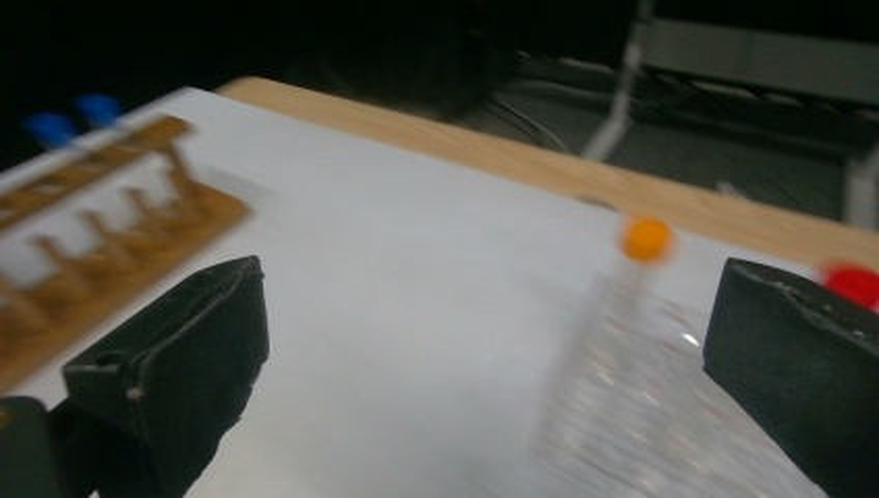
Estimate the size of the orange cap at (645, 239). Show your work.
True size ≈ 1.7 cm
Edge pixels: (627, 230), (664, 249)
Apparent size = sqrt((664 - 627)^2 + (249 - 230)^2) = 42 px
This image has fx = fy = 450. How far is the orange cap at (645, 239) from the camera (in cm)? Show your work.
Depth = focal length * true size / apparent size = 450 * 1.7 / 42 = 18.2 cm
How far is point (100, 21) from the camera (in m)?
1.009
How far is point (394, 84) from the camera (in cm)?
163.3
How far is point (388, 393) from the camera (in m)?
0.275
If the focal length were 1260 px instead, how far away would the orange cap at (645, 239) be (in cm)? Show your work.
Depth = focal length * true size / apparent size = 1260 * 1.7 / 42 = 51.0 cm
